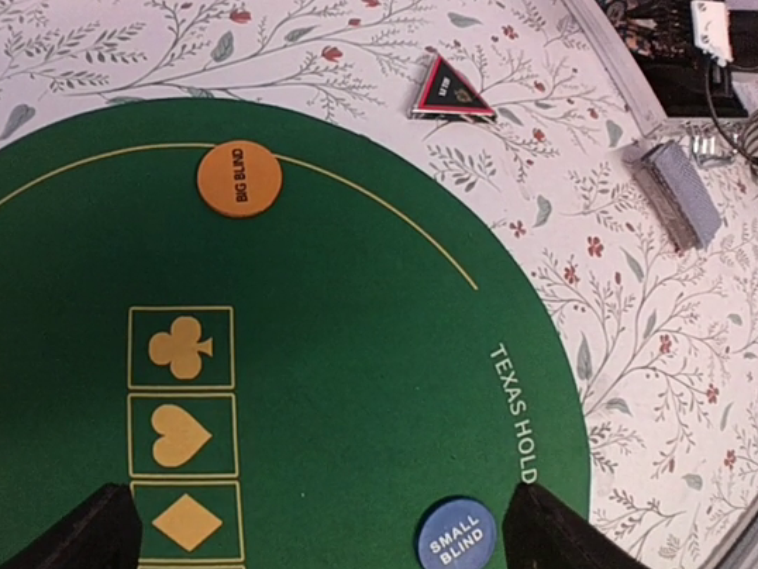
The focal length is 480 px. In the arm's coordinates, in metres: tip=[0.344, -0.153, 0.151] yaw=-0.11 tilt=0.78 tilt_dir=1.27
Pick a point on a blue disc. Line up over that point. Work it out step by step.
Blue disc: at (458, 533)
Going straight down, the gripper lands at: (271, 463)
Offset right in the picture ≈ 0.099 m
Offset up in the picture ≈ -0.043 m
Picture right, in the arm's axes = (cos(yaw), sin(yaw)) = (cos(-0.11), sin(-0.11)) = (0.994, -0.110)
Picture up, in the arm's axes = (-sin(yaw), cos(yaw)) = (0.110, 0.994)
Move = offset right · picture right + offset up · picture up = 0.099 · (0.994, -0.110) + (-0.043) · (0.110, 0.994) = (0.094, -0.054) m
Target = tip + move = (0.344, -0.153) + (0.094, -0.054) = (0.438, -0.207) m
Distance to move = √(0.094² + (-0.054)²) = 0.108 m
Lined up before moving (within 0.02 m)? 0.108 ≥ 0.02, so no
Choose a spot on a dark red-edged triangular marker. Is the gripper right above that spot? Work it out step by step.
Dark red-edged triangular marker: at (448, 96)
Going straight down, the gripper lands at: (271, 463)
Offset right in the picture ≈ 0.113 m
Offset up in the picture ≈ 0.231 m
Picture right, in the arm's axes = (cos(yaw), sin(yaw)) = (cos(-0.11), sin(-0.11)) = (0.994, -0.110)
Picture up, in the arm's axes = (-sin(yaw), cos(yaw)) = (0.110, 0.994)
Move = offset right · picture right + offset up · picture up = 0.113 · (0.994, -0.110) + 0.231 · (0.110, 0.994) = (0.138, 0.217) m
Target = tip + move = (0.344, -0.153) + (0.138, 0.217) = (0.482, 0.064) m
Distance to move = √(0.138² + 0.217²) = 0.257 m
Lined up (within 0.02 m)? 0.257 ≥ 0.02, so no
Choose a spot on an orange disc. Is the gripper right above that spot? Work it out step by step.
Orange disc: at (238, 173)
Going straight down, the gripper lands at: (271, 463)
Offset right in the picture ≈ -0.023 m
Offset up in the picture ≈ 0.158 m
Picture right, in the arm's axes = (cos(yaw), sin(yaw)) = (cos(-0.11), sin(-0.11)) = (0.994, -0.110)
Picture up, in the arm's axes = (-sin(yaw), cos(yaw)) = (0.110, 0.994)
Move = offset right · picture right + offset up · picture up = -0.023 · (0.994, -0.110) + 0.158 · (0.110, 0.994) = (-0.005, 0.160) m
Target = tip + move = (0.344, -0.153) + (-0.005, 0.160) = (0.339, 0.007) m
Distance to move = √((-0.005)² + 0.160²) = 0.160 m
Lined up (within 0.02 m)? 0.160 ≥ 0.02, so no
